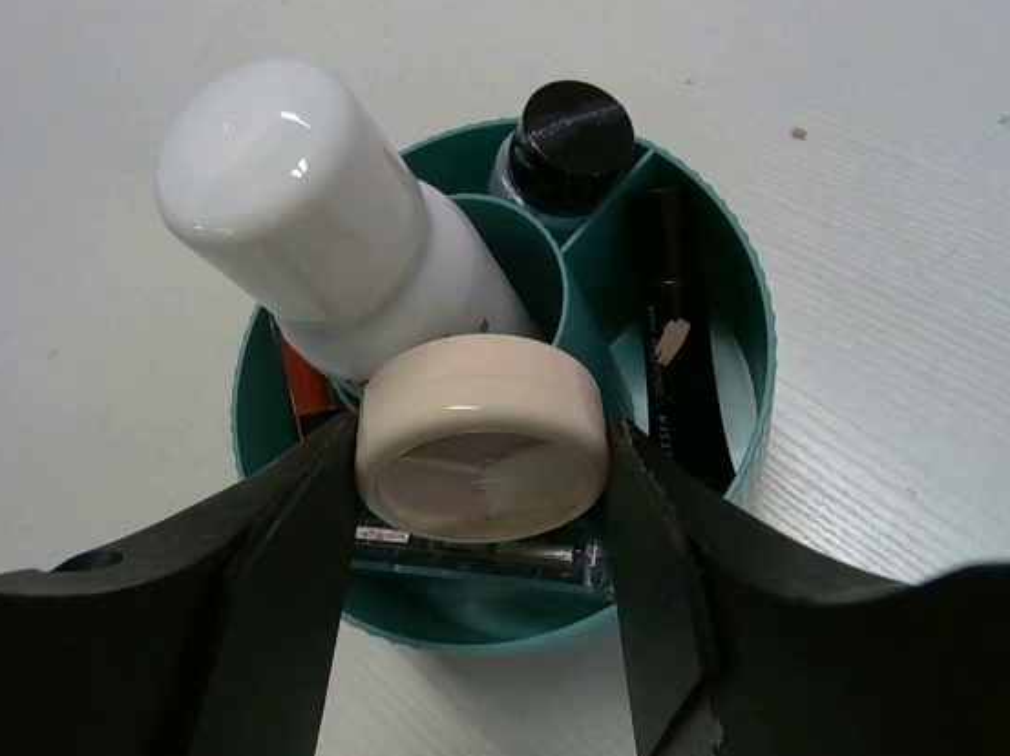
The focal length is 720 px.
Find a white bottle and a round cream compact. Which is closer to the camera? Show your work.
White bottle: at (282, 181), depth ≈ 10.4 cm
Round cream compact: at (481, 441), depth ≈ 13.9 cm
Comparison: 10.4 < 13.9
Answer: white bottle
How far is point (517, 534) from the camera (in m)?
0.154
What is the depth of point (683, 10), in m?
0.334
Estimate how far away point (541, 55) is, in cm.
34.9
